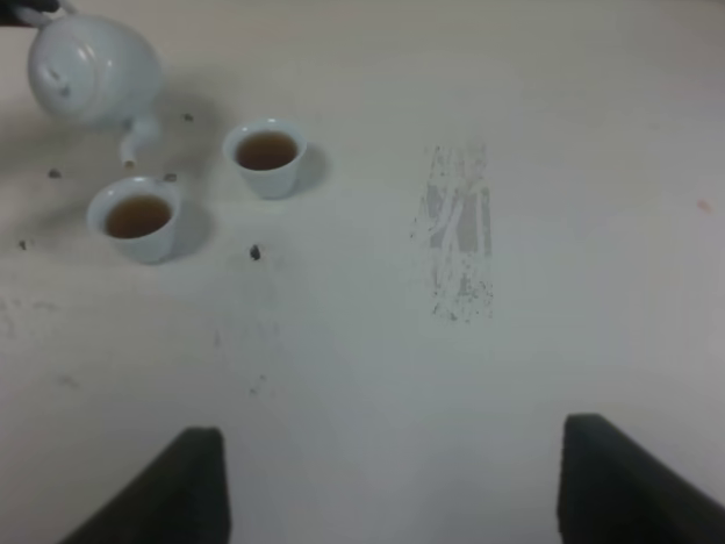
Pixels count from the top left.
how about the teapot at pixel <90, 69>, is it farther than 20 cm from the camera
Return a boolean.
true

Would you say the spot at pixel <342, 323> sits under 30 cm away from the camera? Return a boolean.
false

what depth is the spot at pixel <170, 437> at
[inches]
15.9 in

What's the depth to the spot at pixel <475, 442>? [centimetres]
40.2 cm

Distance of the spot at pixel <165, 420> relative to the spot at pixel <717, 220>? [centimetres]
40.0 cm

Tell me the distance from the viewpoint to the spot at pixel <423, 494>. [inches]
15.1 in

